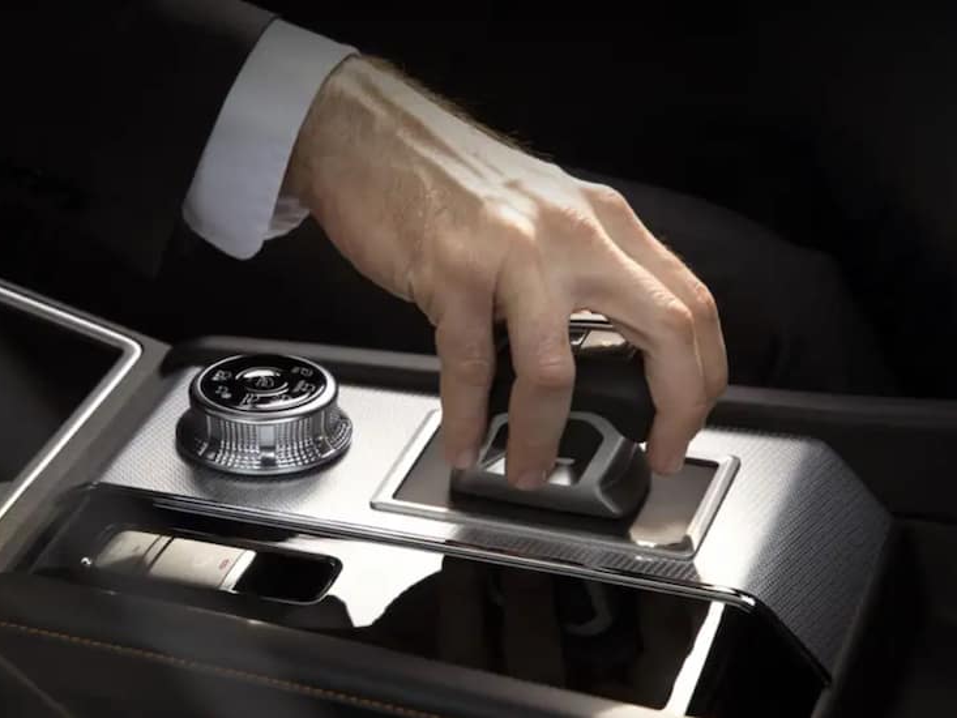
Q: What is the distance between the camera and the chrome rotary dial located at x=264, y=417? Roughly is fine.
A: 98 cm
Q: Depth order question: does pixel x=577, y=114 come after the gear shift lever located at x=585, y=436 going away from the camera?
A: yes
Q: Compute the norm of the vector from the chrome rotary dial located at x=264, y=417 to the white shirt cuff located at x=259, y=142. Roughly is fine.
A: 11 cm
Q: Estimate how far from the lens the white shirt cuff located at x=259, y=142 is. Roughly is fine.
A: 102 cm
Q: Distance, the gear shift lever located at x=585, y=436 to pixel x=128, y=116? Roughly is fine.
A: 22 cm
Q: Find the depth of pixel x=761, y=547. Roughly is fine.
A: 92 cm
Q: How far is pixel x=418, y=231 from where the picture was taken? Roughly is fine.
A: 96 cm
